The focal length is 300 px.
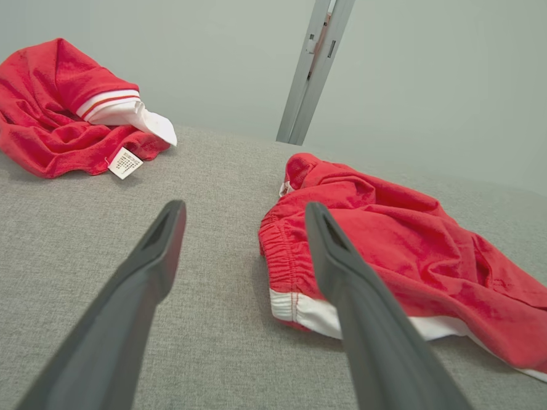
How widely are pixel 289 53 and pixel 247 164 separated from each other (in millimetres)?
426

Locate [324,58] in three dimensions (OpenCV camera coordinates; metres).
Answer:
(0.116, -0.336, 0.689)

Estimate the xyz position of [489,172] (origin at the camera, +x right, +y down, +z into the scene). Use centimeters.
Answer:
(62.5, -9.5, 93.6)

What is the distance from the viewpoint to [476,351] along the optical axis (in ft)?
0.799

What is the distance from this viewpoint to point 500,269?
29.8cm

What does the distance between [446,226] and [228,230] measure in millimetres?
180

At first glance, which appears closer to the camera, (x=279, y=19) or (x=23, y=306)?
(x=23, y=306)

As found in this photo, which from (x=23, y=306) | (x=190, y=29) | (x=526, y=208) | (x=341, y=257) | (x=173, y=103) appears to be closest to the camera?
(x=341, y=257)

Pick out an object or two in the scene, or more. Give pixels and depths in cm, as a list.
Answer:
- gathered waistband [276,253]: 19.7 cm

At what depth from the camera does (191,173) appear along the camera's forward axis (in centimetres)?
32.0

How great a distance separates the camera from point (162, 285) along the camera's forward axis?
79mm

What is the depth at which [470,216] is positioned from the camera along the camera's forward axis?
417 millimetres

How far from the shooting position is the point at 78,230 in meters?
0.220

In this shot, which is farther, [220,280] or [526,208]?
[526,208]

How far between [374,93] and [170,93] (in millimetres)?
494

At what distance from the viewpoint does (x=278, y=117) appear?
759 millimetres

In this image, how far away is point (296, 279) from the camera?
19.0cm

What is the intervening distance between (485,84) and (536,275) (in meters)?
0.615
